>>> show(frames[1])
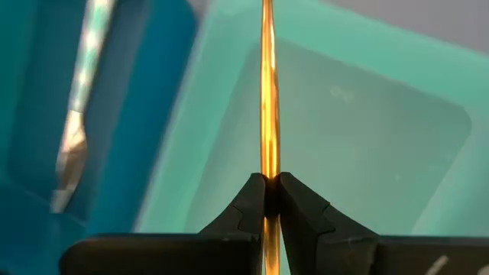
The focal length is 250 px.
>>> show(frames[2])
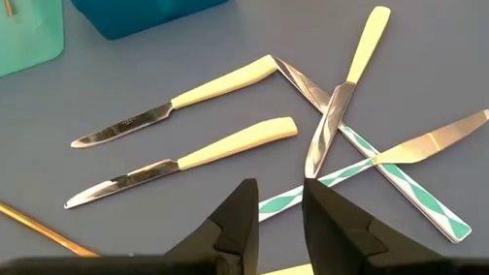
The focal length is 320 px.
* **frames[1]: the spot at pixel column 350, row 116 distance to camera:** 18.4 centimeters.
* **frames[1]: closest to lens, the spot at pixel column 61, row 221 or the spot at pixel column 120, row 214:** The spot at pixel column 120, row 214.
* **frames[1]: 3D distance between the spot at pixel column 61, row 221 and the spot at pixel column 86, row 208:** 2.4 centimeters.
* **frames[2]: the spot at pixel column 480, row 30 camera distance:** 31.6 centimeters.
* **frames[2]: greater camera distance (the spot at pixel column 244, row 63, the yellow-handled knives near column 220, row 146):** The spot at pixel column 244, row 63.
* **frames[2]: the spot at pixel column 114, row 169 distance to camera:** 29.3 centimeters.
